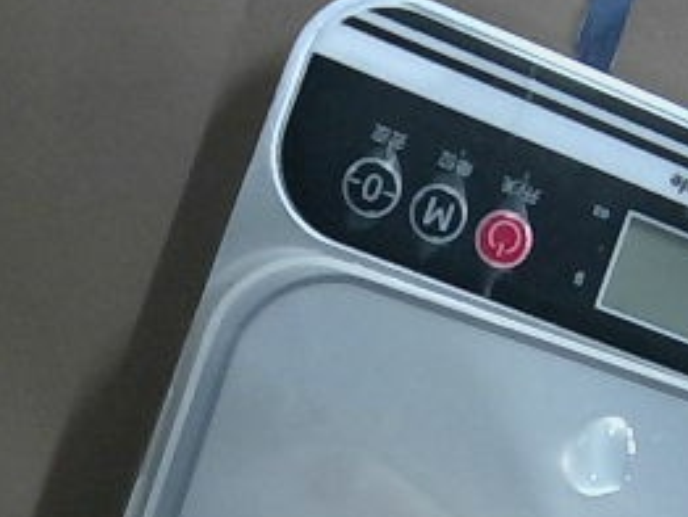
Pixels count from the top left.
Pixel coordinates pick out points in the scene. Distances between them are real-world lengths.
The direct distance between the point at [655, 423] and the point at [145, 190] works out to 11.3 centimetres.
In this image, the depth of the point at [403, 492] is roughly 23.2 centimetres.
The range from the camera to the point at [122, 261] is 25.0 centimetres.
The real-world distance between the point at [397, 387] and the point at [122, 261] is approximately 6.4 centimetres.
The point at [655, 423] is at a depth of 24.1 centimetres.
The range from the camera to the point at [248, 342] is 22.3 centimetres.
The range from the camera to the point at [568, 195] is 25.0 centimetres.
